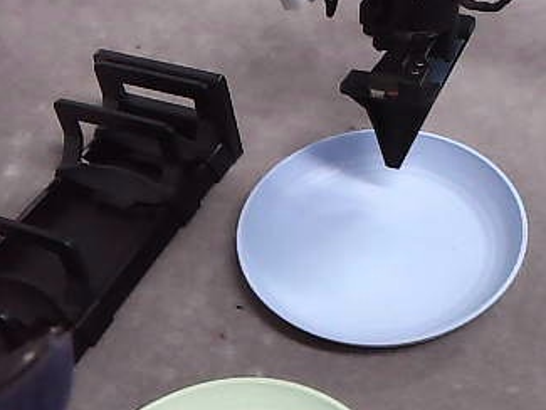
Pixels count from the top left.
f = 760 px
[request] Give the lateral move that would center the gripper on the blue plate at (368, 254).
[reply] 27 mm right, more or less.
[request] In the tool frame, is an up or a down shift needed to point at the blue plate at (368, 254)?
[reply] It's down in the gripper's frame.
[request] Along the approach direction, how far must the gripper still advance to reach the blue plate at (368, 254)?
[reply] 375 mm or so.
